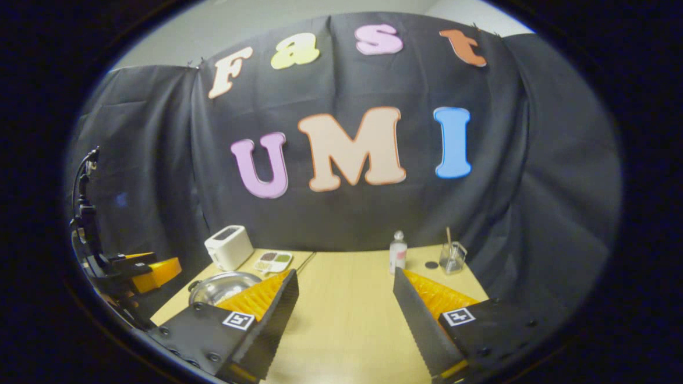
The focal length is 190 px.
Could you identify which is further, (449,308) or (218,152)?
(218,152)

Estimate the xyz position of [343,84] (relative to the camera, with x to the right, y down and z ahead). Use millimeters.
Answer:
(7, -458, 591)

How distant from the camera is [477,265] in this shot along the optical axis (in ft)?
2.469

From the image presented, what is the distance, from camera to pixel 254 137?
0.701 meters

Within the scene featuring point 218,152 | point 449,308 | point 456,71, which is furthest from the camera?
point 218,152

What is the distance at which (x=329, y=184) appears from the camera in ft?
2.355

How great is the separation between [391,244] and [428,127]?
1.654ft

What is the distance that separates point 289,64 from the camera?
0.580m

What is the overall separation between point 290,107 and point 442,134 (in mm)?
592

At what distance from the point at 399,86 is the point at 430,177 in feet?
1.358

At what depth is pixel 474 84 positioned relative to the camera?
0.502 m

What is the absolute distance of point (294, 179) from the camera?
733 millimetres

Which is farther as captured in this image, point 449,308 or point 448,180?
point 448,180

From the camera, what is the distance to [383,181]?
27.27 inches

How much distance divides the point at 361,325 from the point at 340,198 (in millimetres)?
523

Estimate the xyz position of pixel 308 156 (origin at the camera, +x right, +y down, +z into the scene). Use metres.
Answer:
(-0.125, -0.155, 0.695)

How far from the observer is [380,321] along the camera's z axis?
0.400 m
